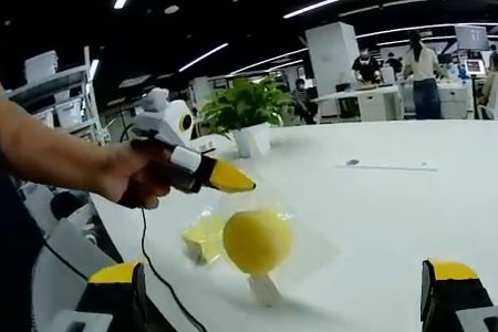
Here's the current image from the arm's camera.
**Before I do anything, I need to know how wide the round yellow block is. [cm]**
7.0 centimetres

